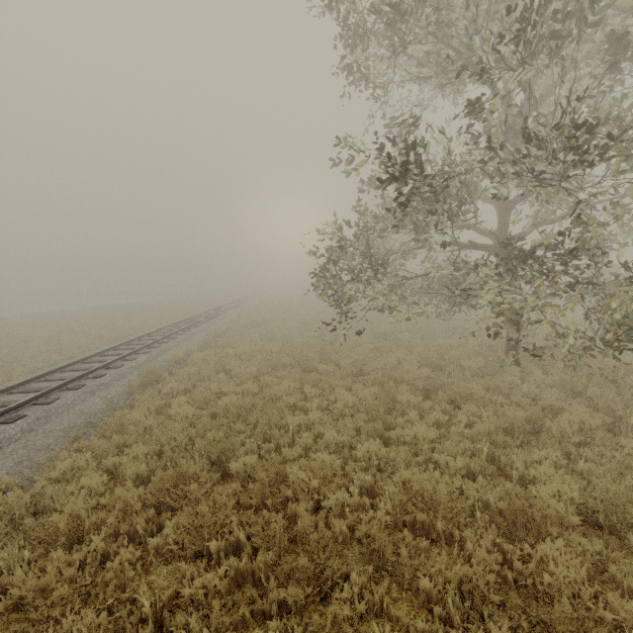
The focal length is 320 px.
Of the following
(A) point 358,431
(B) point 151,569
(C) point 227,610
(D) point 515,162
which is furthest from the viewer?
(A) point 358,431

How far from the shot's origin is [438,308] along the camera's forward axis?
8961 millimetres

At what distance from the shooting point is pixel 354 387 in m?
9.53

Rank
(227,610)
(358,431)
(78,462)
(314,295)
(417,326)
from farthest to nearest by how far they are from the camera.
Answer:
(314,295) > (417,326) > (358,431) > (78,462) > (227,610)

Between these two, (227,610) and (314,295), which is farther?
(314,295)

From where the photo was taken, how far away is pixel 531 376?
376 inches

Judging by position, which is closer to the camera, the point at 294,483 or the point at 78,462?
the point at 294,483

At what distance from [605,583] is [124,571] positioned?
6.05 meters

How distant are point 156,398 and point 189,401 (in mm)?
925

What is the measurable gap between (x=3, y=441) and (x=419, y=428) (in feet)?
28.8

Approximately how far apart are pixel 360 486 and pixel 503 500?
7.12 ft

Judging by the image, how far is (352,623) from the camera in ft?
10.2

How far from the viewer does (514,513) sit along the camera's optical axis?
4254 millimetres

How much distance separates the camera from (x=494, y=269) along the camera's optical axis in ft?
25.8

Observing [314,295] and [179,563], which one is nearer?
[179,563]

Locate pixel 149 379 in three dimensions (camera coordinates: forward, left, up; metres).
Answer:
(10.94, 5.76, -2.17)

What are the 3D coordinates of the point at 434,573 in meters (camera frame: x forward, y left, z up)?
(3.71, -1.39, -3.01)

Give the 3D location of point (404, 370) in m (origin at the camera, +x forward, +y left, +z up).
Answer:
(10.65, -2.94, -1.81)

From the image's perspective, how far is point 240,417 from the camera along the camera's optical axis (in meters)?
7.75

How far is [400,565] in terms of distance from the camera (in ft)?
12.6

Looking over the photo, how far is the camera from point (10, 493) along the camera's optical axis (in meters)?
4.93

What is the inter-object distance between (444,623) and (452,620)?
11cm
